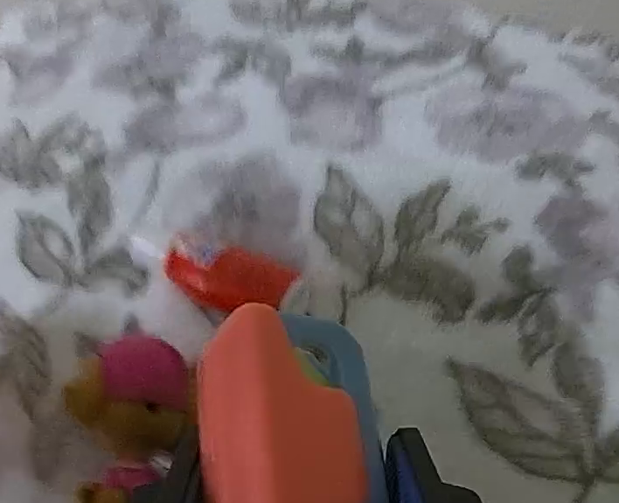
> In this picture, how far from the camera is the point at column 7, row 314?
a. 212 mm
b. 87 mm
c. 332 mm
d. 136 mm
a
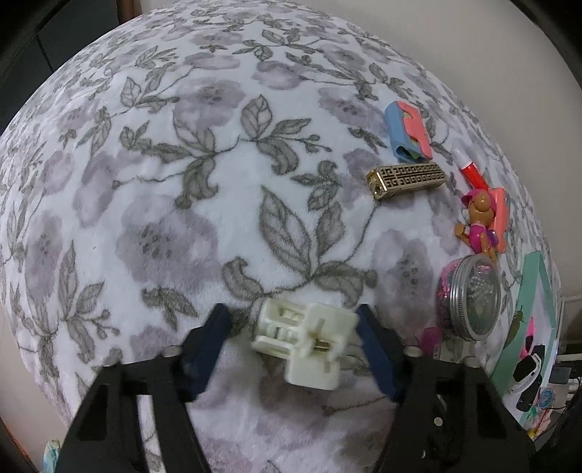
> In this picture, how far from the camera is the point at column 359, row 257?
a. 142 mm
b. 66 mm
a
